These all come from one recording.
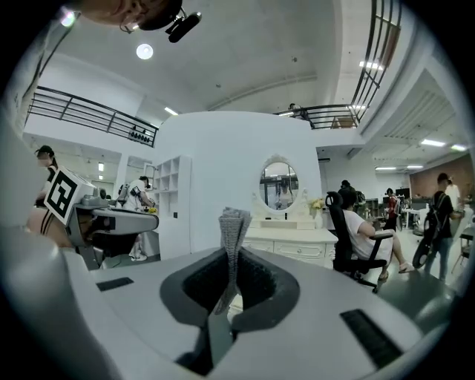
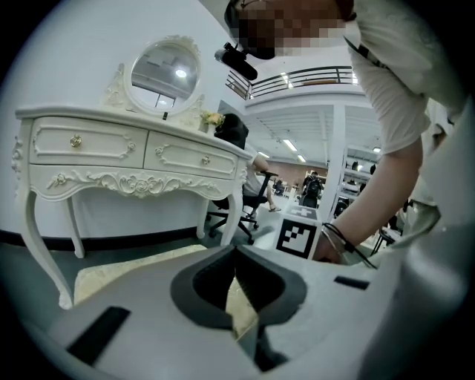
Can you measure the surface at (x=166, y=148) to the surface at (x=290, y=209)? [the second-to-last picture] Roughly 2.96 m
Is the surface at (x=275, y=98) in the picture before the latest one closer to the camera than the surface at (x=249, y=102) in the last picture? No
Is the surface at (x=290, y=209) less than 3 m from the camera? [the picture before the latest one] Yes
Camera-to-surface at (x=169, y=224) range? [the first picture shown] Roughly 1.55 m
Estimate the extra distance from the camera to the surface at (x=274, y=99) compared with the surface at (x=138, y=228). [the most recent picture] Roughly 1.66 m
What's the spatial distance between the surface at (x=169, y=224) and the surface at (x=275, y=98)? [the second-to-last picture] Roughly 6.03 m
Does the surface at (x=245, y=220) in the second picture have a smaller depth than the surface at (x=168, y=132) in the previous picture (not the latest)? Yes
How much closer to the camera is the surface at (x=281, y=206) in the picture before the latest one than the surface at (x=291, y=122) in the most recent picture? 1.75 m
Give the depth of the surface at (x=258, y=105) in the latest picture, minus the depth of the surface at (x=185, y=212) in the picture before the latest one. 0.79 m
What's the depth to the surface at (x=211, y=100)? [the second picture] Roughly 0.73 m
